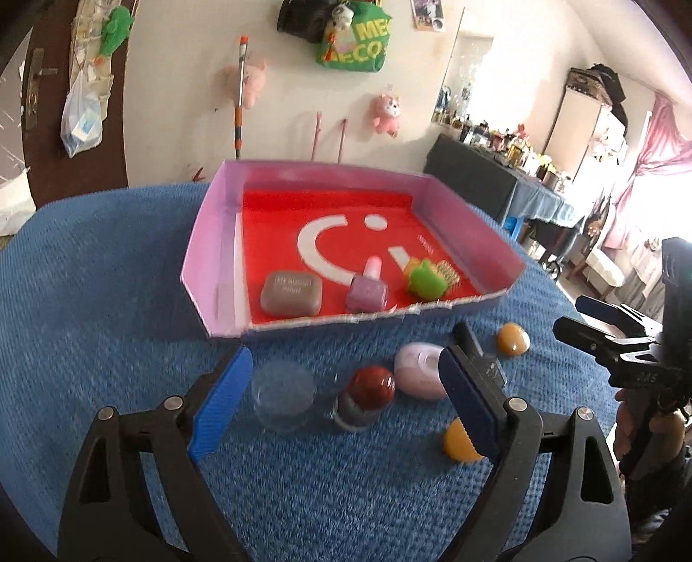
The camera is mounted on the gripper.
Input: In this photo, does the pink-walled tray at (207, 241) lie less than 10 inches from the point the shot was taken from? True or false?
Output: True
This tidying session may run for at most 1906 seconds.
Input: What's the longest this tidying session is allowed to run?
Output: It may run for at most 1906 seconds.
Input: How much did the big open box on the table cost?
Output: The photo can't tell me what the box cost.
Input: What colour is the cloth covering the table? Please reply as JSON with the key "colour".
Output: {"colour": "blue"}
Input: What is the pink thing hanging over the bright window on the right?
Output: A curtain
Input: What's the distance from my viewpoint to the grey case at (290, 292), in inches?
Output: 8.3 inches
